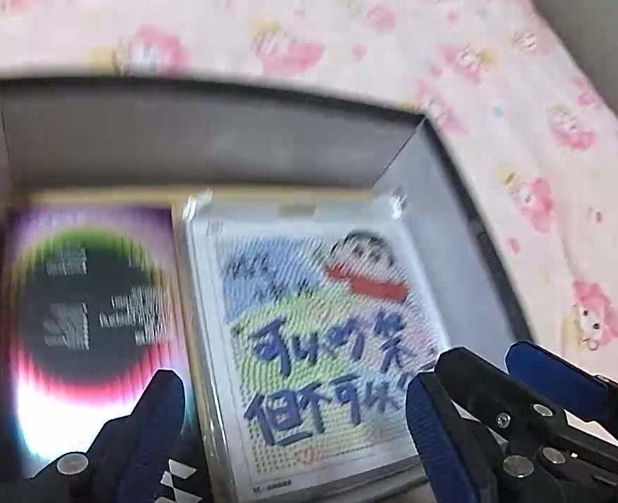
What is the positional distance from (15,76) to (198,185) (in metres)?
0.152

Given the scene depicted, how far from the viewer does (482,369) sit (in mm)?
143

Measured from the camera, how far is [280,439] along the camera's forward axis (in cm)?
21.9

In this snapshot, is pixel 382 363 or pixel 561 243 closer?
pixel 382 363

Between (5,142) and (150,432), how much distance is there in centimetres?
20.8

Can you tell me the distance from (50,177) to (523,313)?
1.023 ft

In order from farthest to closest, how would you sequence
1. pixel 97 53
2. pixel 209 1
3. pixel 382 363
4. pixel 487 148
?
pixel 487 148, pixel 209 1, pixel 97 53, pixel 382 363

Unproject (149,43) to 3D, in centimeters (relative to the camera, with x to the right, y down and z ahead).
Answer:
(-14.6, -19.5, 35.7)

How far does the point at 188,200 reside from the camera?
0.277m

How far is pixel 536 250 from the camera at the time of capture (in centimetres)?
43.4

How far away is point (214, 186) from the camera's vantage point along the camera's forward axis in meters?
0.311

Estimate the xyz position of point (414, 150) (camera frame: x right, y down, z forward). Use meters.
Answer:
(0.083, -0.079, 0.331)

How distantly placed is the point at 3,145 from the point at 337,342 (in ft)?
0.753

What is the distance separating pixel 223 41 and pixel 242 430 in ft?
1.194

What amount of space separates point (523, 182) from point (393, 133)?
0.833 ft

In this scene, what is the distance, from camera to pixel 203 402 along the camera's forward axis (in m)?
0.211

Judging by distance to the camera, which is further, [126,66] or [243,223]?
[126,66]

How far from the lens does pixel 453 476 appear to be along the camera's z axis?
82mm

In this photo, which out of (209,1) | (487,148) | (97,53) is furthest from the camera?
(487,148)

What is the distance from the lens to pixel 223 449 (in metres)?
0.202

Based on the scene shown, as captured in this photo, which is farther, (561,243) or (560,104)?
(560,104)

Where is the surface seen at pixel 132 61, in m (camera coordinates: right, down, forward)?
(-0.153, -0.168, 0.338)

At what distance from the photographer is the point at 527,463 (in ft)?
0.251
